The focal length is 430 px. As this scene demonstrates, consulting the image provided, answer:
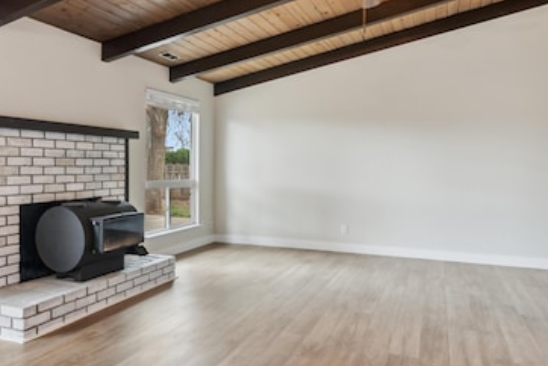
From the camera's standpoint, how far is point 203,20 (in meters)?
3.88

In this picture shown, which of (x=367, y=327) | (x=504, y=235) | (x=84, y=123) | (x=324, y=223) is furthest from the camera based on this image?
(x=324, y=223)

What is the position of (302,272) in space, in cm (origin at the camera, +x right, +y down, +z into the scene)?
(32, 100, 483)

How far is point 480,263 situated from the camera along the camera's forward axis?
519 centimetres

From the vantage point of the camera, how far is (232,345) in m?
2.91

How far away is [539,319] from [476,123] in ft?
8.51

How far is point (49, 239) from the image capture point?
352cm

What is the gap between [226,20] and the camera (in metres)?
3.82

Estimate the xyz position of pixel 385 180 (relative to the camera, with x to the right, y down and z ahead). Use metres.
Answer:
(1.48, -0.04, 5.66)

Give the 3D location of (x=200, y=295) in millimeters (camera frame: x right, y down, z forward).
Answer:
(-672, 1027, 3964)

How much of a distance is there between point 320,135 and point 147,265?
3025mm

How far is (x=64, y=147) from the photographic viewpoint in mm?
3908

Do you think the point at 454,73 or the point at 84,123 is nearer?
the point at 84,123

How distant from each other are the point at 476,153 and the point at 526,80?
1.01 metres

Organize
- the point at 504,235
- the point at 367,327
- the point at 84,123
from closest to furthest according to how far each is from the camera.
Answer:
1. the point at 367,327
2. the point at 84,123
3. the point at 504,235

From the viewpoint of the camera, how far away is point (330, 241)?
601cm

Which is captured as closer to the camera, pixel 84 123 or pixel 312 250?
pixel 84 123

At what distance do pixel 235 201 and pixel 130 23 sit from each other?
3213mm

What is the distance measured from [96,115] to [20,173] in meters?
1.05

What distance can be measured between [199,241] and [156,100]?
2.13 metres

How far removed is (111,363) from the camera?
2.63 metres

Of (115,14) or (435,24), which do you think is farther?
(435,24)

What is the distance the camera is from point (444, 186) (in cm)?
537
